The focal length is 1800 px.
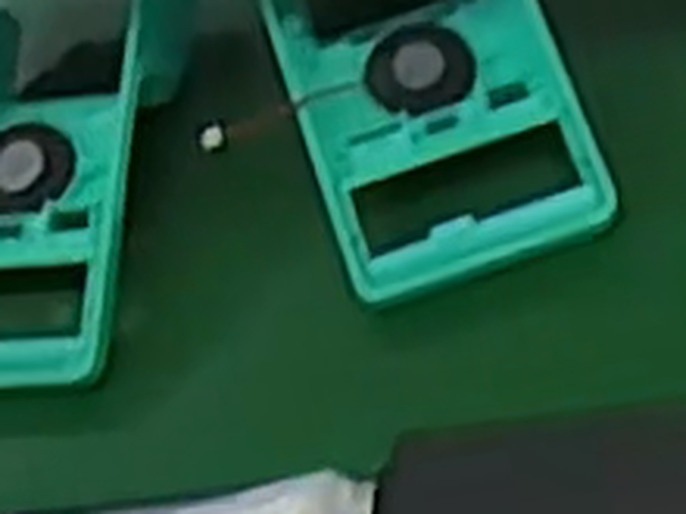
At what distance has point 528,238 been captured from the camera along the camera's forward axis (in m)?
0.522

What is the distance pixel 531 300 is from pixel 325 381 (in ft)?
0.210

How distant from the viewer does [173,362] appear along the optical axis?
0.545 meters

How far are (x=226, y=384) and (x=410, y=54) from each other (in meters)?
0.118

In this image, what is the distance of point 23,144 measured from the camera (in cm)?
58.0

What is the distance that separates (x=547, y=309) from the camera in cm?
52.0

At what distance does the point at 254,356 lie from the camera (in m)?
0.537

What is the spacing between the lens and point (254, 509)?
0.462 m

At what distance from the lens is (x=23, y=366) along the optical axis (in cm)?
53.8

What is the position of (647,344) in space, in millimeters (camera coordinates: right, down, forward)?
(86, 25, 504)

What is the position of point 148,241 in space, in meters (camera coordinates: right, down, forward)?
(-0.060, -0.005, 0.572)

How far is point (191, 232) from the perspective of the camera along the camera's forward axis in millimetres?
570

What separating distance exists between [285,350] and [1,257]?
93 mm

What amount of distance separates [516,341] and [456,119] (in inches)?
2.95

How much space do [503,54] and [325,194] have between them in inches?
2.92

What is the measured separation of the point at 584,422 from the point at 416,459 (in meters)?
0.043

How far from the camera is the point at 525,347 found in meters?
0.514

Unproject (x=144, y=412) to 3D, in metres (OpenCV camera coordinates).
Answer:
(-0.057, 0.045, 0.535)
